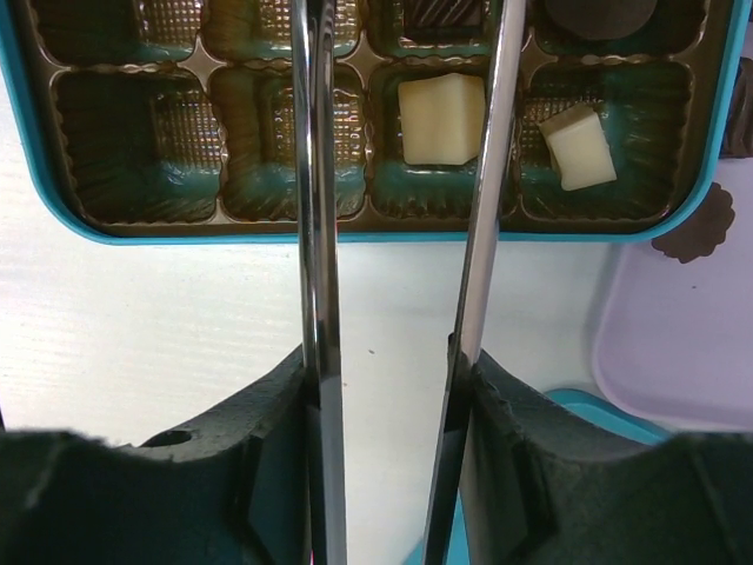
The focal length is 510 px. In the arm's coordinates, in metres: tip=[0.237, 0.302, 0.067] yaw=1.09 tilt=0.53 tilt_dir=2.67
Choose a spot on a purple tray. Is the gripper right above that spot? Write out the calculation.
Purple tray: pixel (744, 344)
Going straight down, the gripper lands at: (390, 274)
Error right in the image ≈ 0.146 m
Error up in the image ≈ -0.027 m
Image right, in the arm's axes = (cos(yaw), sin(yaw)) = (cos(1.09), sin(1.09)) = (0.462, 0.887)
Image up, in the arm's axes = (-sin(yaw), cos(yaw)) = (-0.887, 0.462)
Move = error right × image right + error up × image up = 0.146 × (0.462, 0.887) + (-0.027) × (-0.887, 0.462) = (0.091, 0.117) m
Target = tip + move = (0.237, 0.302) + (0.091, 0.117) = (0.328, 0.419) m
Length of the move = √(0.091² + 0.117²) = 0.148 m
Lined up (within 0.02 m)? 0.148 ≥ 0.02, so no
